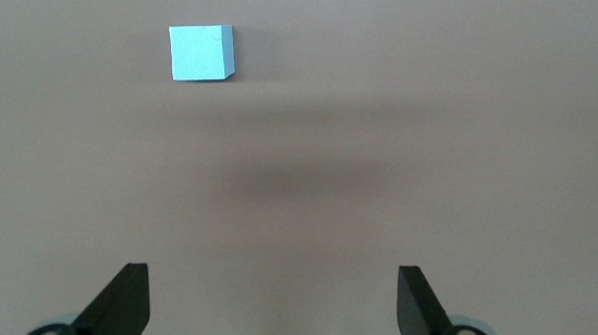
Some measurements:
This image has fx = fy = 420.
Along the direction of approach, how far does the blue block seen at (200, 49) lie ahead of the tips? 31.7 cm
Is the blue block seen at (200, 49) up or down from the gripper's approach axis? Up
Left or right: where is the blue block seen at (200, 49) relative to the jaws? Left
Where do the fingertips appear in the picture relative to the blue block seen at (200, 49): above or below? Below
